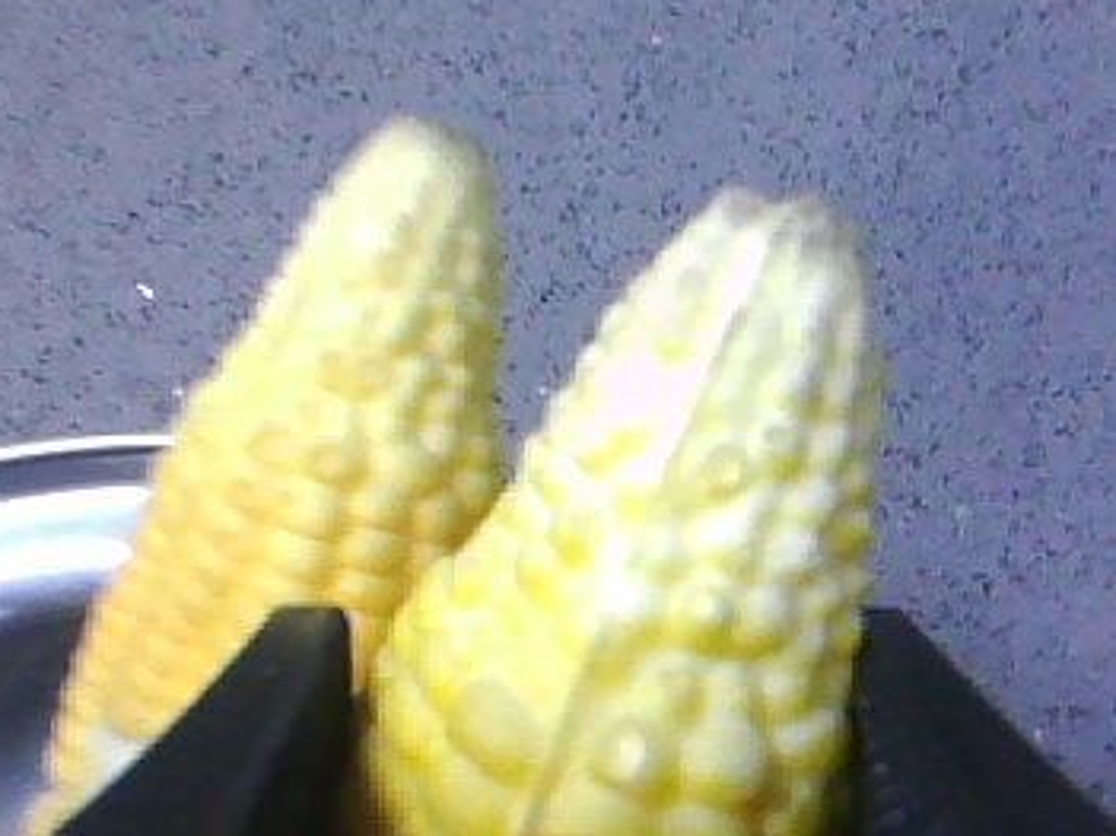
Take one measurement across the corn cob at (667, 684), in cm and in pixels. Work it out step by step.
Real span ≈ 3.1 cm
Edges: (380, 652), (845, 704)
Apparent span = √((845 - 380)² + (704 - 652)²) = 468 px
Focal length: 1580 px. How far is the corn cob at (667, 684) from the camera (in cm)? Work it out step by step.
Distance from the camera = focal length × real span / apparent span = 1580 × 3.1 / 468 = 10.5 cm
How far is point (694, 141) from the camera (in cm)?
43.3
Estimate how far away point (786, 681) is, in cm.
10.1
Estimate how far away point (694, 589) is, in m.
0.100
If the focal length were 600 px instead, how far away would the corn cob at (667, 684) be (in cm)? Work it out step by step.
Distance from the camera = focal length × real span / apparent span = 600 × 3.1 / 468 = 4.0 cm
